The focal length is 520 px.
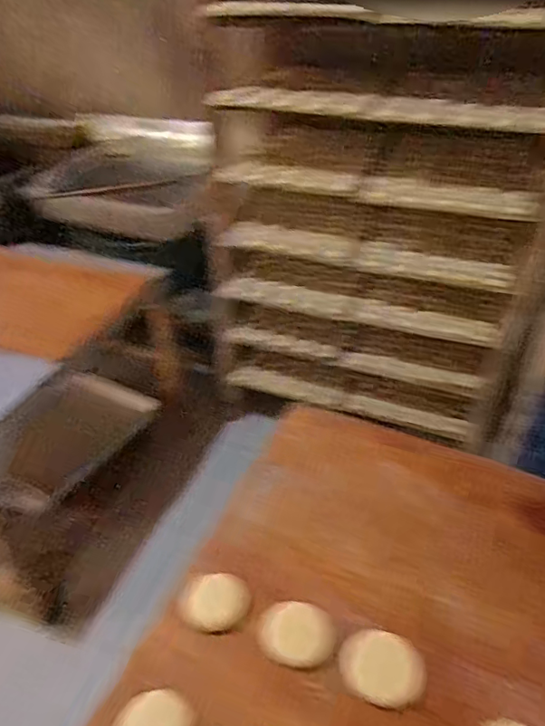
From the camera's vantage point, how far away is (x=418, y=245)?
1579mm

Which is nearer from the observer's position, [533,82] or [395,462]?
[395,462]

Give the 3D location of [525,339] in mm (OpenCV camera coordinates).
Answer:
(709, -67, 1455)

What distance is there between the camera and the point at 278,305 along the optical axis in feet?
5.94

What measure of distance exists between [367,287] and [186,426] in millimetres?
858

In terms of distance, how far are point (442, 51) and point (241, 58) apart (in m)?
0.61

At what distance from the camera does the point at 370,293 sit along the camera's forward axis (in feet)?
5.54

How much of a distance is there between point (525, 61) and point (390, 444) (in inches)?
40.02

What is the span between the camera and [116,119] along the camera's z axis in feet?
6.75

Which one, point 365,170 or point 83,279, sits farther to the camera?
point 83,279

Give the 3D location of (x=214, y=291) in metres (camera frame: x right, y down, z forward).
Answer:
(-0.203, -0.247, 1.802)

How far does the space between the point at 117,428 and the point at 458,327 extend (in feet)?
3.72

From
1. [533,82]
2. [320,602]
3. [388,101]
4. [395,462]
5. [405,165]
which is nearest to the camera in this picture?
[320,602]

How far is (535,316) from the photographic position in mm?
1400

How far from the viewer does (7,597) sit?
165.3 cm

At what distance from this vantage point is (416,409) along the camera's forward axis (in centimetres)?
191.6

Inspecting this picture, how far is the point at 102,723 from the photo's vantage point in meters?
0.47

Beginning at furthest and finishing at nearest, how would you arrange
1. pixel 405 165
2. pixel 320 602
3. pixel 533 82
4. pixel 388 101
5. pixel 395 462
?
pixel 405 165 → pixel 388 101 → pixel 533 82 → pixel 395 462 → pixel 320 602

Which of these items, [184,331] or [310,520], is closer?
[310,520]

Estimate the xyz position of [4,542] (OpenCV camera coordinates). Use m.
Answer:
(-0.830, 0.555, 1.605)

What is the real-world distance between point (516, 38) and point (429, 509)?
109.9cm

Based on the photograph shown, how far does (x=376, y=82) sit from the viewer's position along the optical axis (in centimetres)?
130.3

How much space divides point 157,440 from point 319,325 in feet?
2.36
